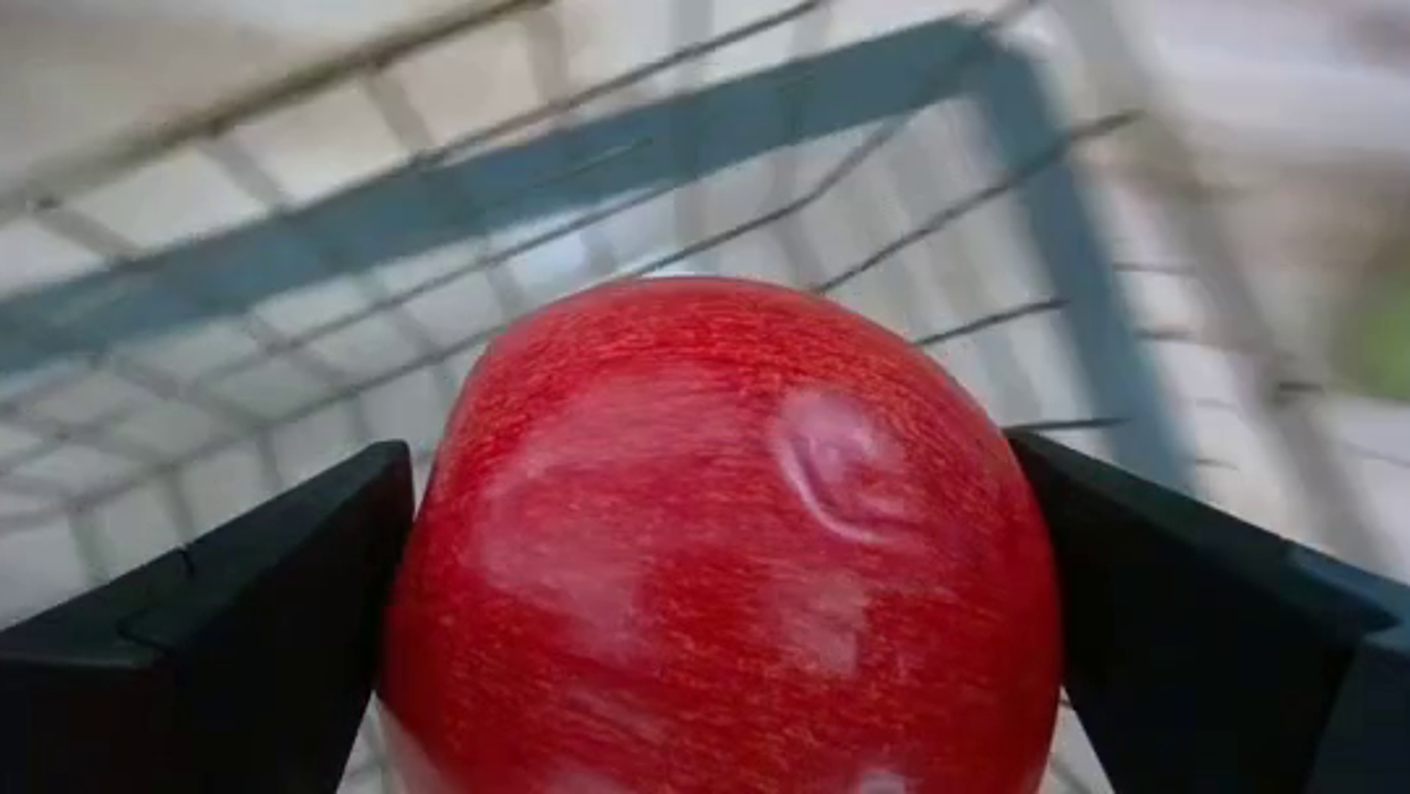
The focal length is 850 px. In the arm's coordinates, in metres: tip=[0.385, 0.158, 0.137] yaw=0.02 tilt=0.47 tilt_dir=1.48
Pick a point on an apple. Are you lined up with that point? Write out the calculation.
Apple: pixel (721, 539)
Spot straight below the gripper: (696, 479)
Offset right in the image ≈ -0.002 m
Offset up in the image ≈ -0.004 m
Image right, in the arm's axes = (cos(yaw), sin(yaw)) = (cos(0.02), sin(0.02)) = (1.000, 0.020)
Image up, in the arm's axes = (-sin(yaw), cos(yaw)) = (-0.020, 1.000)
Move = offset right * image right + offset up * image up = -0.002 * (1.000, 0.020) + (-0.004) * (-0.020, 1.000) = (-0.002, -0.004) m
Goal = tip + move = (0.385, 0.158) + (-0.002, -0.004) = (0.383, 0.154) m
Length of the move = sqrt((-0.002)^2 + (-0.004)^2) = 0.004 m
Lined up (within 0.02 m)? 0.004 < 0.02, so yes
